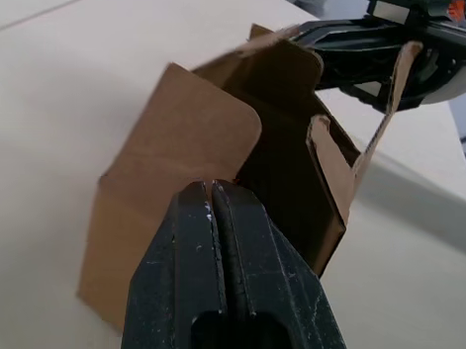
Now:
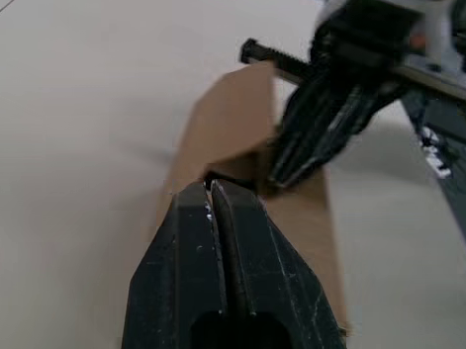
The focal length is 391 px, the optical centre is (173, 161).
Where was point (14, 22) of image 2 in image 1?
[100, 8]
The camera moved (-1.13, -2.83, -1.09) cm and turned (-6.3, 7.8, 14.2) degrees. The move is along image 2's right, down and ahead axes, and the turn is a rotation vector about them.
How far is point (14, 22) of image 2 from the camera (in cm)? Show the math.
Match in image 1: (100, 8)
Lens distortion: small
Without the rotation = (100, 8) rotated by (6.3, -7.8, -14.2) degrees = (-7, -19)
Parallax in y = -19 − 22 = -41 px
Pixels from centre = -19 − 161 = -180 px
Depth = (focal length × move down − pixels from centre × move ahead) ÷ parallax = (391 × (-2.83) − (-180) × (-1.09)) ÷ (-41) = (-1106.53 − 196.2) ÷ (-41) = -1302.73 ÷ (-41) = 31.8 cm
